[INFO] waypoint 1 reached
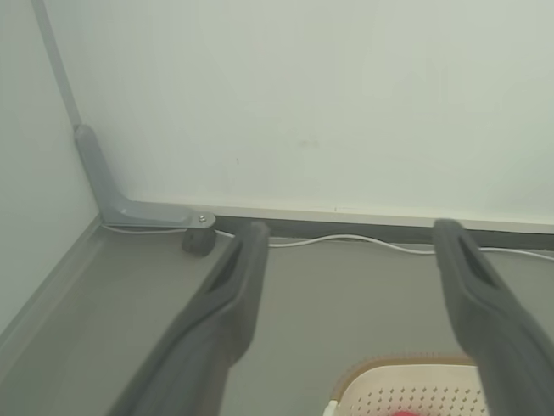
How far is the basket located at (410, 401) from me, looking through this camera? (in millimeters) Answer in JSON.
{"answer_mm": 478}
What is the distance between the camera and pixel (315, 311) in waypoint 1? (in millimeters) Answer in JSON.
{"answer_mm": 717}
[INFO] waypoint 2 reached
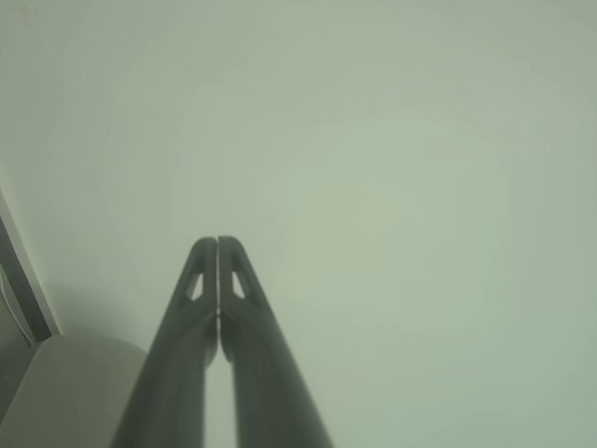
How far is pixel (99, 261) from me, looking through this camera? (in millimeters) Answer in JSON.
{"answer_mm": 758}
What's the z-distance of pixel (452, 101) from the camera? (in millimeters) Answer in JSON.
{"answer_mm": 659}
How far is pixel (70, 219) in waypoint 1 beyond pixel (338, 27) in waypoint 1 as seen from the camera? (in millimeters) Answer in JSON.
{"answer_mm": 160}
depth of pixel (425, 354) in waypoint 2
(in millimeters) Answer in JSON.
{"answer_mm": 967}
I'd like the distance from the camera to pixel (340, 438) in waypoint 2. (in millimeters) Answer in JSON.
{"answer_mm": 1140}
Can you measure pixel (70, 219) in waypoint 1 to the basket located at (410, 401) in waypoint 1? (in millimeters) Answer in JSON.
{"answer_mm": 623}
